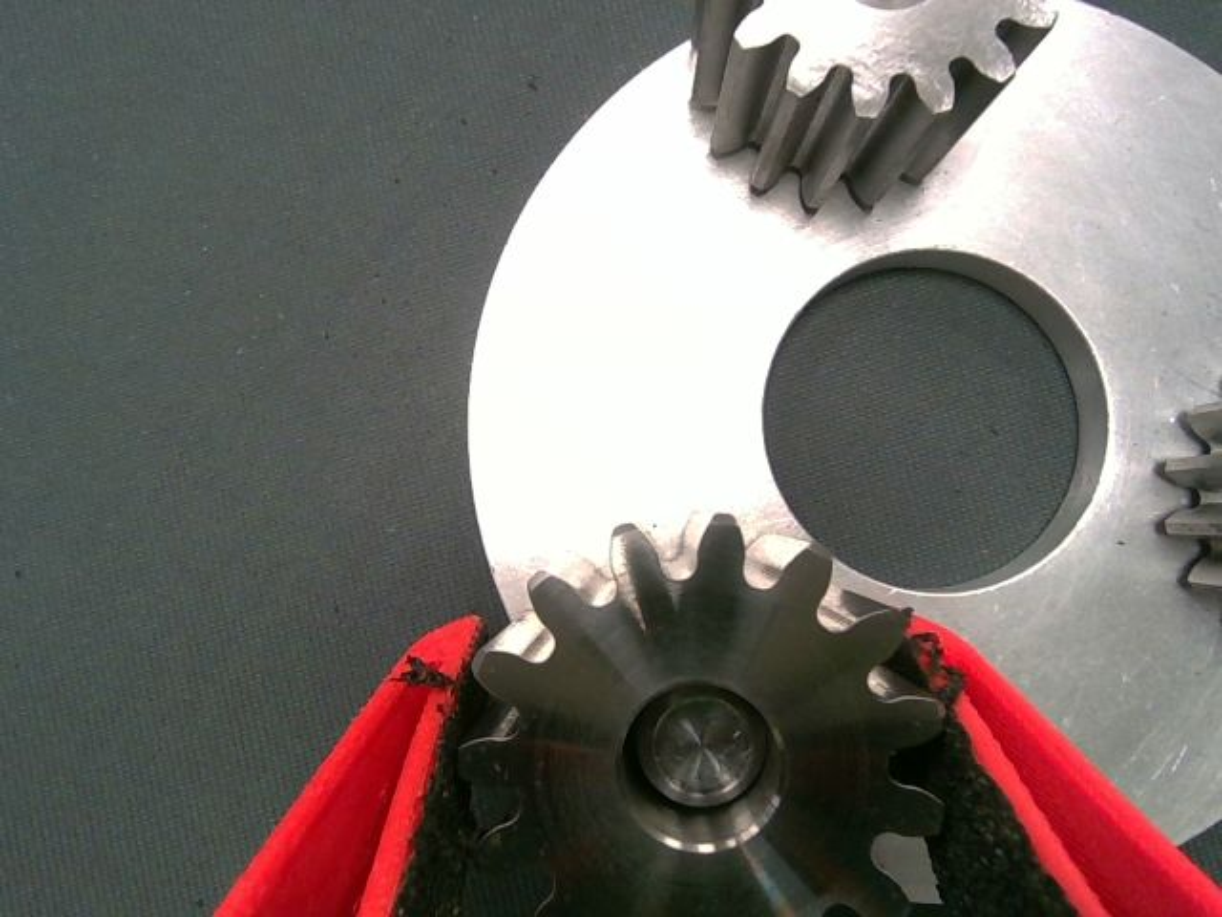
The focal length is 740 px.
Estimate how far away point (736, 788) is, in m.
0.074
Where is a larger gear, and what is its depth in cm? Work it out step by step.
Location: (707, 747)
Edge pixels: (503, 715), (942, 715)
Size in the image = 942 − 503 = 439 px
Actual size ≈ 4.5 cm
Depth = focal length × actual size / size in the image = 740 × 4.5 / 439 = 7.6 cm
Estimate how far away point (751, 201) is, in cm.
11.2
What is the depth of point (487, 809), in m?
0.075
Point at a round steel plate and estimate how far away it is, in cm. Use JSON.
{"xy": [631, 402], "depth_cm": 10.9}
